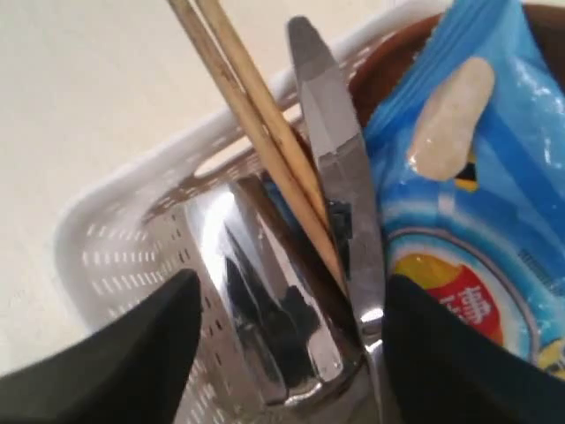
- Depth to pixel <305, 278>, please. [centimetres]
= 14.7
- Depth to pixel <367, 203>, please. [centimetres]
= 11.9
- Depth to pixel <275, 44>, please. [centimetres]
= 22.7
- Depth to pixel <107, 200>, please. [centimetres]
= 12.8
- Depth to pixel <485, 215>, please. [centimetres]
= 11.4
- Depth to pixel <198, 166>, please. [centimetres]
= 14.3
- Range to pixel <24, 266> (centimetres)?
= 20.8
- What's the 3D distance pixel <485, 215> to pixel <275, 44> (centimetres)?
= 15.1
